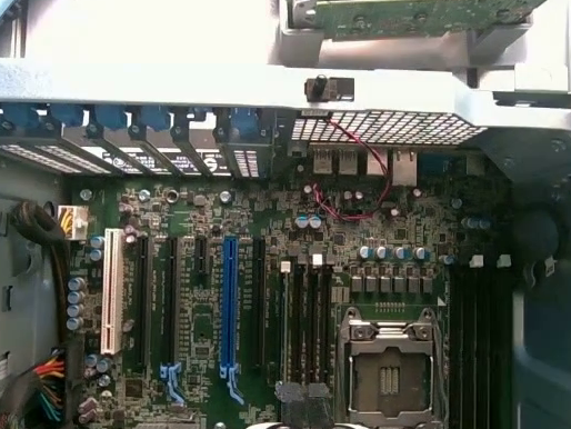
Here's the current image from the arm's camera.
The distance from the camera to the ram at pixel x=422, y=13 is twenty-nine centimetres.
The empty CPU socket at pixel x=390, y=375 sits thirty-one centimetres from the camera.
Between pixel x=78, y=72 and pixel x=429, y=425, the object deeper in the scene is pixel x=429, y=425.
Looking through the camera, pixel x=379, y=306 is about thirty-two centimetres away.
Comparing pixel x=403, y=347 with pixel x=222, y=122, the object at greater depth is pixel x=403, y=347.
